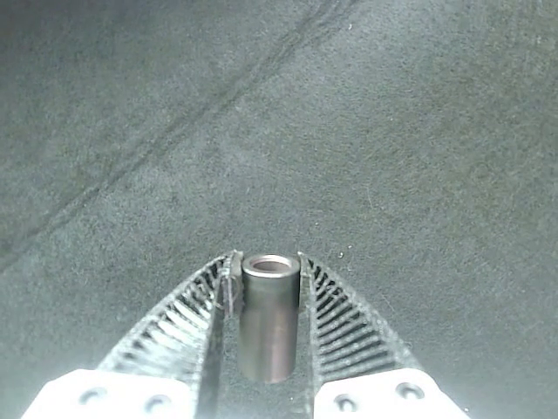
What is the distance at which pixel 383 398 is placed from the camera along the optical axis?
0.075 m

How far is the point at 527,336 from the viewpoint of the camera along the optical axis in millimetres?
176

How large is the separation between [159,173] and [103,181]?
0.036 m

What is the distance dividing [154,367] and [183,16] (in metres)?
0.209

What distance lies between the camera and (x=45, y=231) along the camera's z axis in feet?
0.760

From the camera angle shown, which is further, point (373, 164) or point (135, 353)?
point (373, 164)

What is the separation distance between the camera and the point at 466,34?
0.648 feet

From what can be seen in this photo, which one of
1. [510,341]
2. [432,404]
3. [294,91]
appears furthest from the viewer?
[294,91]

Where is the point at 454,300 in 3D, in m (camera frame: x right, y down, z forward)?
(0.083, 0.045, 0.184)

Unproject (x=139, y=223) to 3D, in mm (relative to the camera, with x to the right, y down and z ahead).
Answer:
(-75, 11, 220)

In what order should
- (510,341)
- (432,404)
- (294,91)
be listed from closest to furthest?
(432,404) < (510,341) < (294,91)

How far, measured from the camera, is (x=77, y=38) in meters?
0.248

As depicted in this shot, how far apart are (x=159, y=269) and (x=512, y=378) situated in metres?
0.176

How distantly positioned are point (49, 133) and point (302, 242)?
0.168 metres

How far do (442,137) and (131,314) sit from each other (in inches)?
7.28

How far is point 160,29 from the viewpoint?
0.235m

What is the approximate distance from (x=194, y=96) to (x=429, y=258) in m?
0.151

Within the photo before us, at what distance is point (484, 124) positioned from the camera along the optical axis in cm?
19.1

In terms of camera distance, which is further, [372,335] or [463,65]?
[463,65]

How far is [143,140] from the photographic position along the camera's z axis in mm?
227

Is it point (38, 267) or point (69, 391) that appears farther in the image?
point (38, 267)

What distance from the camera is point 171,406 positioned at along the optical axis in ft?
0.245

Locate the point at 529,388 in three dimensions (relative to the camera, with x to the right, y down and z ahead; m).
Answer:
(0.111, 0.081, 0.173)
